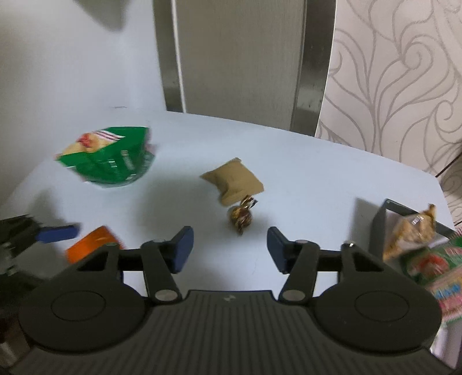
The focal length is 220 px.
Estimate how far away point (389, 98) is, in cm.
34.7
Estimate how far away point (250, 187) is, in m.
0.261
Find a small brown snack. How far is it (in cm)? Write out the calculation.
Location: (239, 214)
Edges: (233, 206), (251, 219)
Apparent span = sqrt((251 - 233)^2 + (219 - 206)^2) = 22 px
Physical span: about 2.4 cm
Distance from the camera = focal length * physical span / apparent span = 220 * 2.4 / 22 = 24.0 cm
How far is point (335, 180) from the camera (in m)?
0.287
